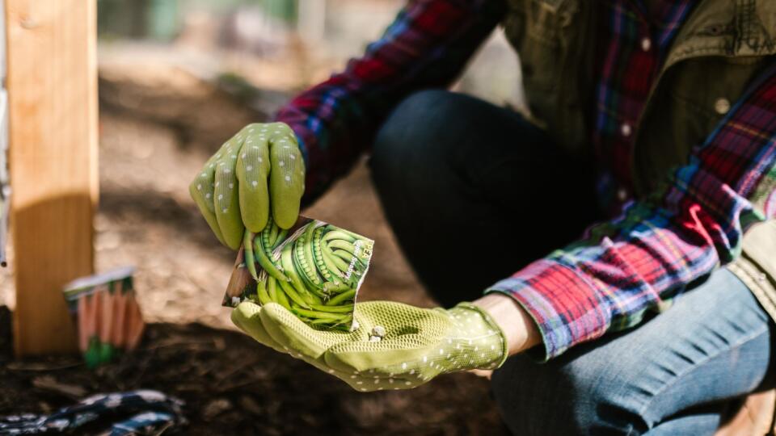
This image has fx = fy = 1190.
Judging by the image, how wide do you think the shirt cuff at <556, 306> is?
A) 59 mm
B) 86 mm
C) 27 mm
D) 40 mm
B)
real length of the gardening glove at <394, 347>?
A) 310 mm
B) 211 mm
B)
